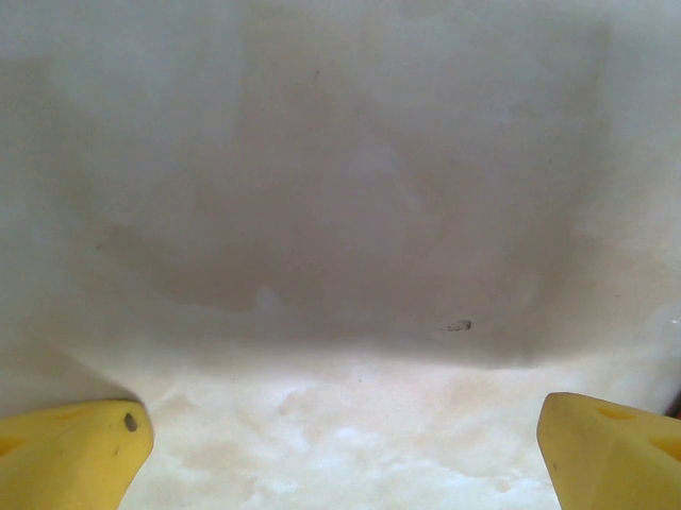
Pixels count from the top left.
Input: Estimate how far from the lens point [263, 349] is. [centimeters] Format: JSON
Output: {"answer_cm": 8.8}
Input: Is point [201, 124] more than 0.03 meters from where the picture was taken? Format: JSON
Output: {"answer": true}
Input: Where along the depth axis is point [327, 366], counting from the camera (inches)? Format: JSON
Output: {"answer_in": 3.6}
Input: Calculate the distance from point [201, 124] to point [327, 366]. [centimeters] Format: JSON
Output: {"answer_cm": 5.6}
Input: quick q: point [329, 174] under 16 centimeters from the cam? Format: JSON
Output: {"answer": true}
